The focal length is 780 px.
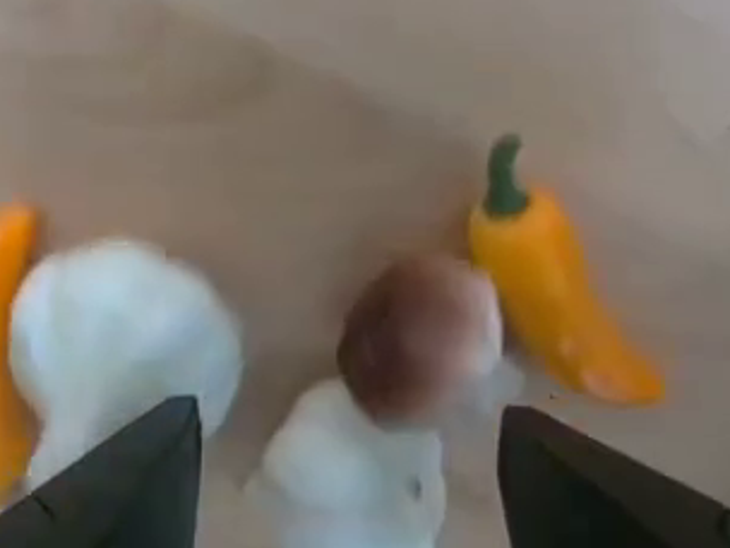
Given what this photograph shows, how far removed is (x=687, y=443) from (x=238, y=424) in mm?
81

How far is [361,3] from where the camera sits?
0.104 m

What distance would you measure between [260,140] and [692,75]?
0.197 ft

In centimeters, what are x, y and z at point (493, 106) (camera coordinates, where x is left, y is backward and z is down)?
(-1.8, -11.2, -2.3)

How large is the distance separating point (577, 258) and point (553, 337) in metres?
0.012

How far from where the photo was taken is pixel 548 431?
0.098 metres

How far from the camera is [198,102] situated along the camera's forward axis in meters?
0.110

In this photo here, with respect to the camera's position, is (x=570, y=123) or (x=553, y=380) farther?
(x=553, y=380)

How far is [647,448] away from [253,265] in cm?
7.9

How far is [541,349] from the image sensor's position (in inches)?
4.66

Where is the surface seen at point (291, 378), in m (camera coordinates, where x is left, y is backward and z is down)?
(0.013, -0.134, 0.018)

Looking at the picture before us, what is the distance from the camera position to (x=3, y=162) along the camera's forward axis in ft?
0.367

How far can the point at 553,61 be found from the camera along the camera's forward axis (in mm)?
110

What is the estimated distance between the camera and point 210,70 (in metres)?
0.107

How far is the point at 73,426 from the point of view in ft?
0.347

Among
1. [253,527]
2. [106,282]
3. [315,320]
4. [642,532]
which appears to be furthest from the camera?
[253,527]

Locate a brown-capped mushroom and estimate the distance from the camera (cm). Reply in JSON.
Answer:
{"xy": [421, 330], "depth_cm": 10.4}
